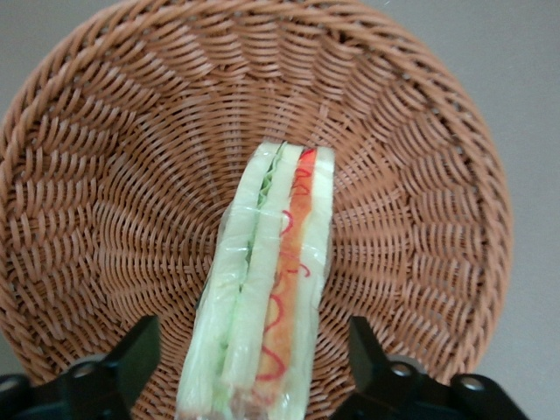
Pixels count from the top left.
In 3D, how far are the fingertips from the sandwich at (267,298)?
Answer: About 30 mm.
